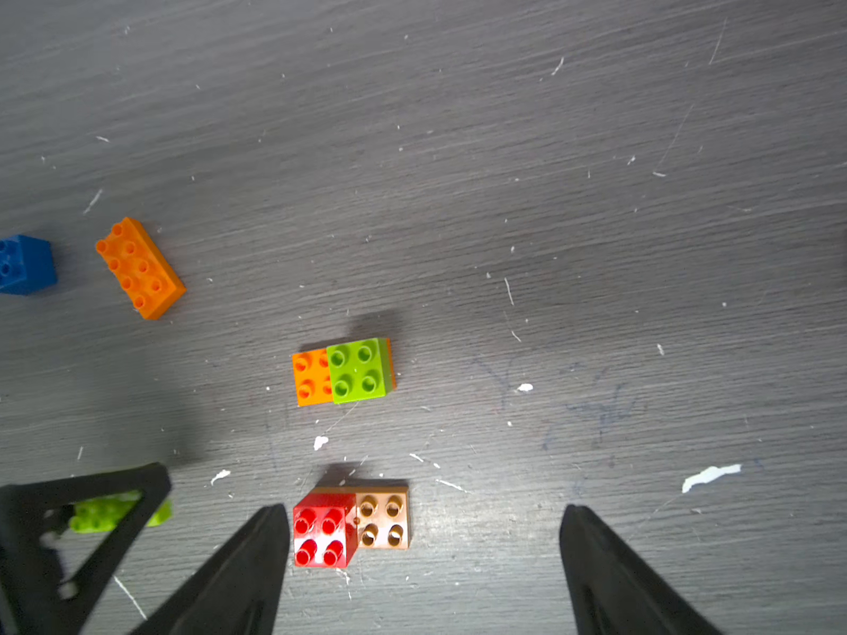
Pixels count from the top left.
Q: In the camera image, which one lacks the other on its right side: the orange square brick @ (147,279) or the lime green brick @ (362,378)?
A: The lime green brick.
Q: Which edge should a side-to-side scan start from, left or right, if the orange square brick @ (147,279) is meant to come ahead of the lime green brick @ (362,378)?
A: Left.
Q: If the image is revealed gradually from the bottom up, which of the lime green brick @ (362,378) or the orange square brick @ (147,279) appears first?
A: The lime green brick.
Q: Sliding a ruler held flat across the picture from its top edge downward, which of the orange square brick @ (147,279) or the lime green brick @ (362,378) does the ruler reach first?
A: The orange square brick.
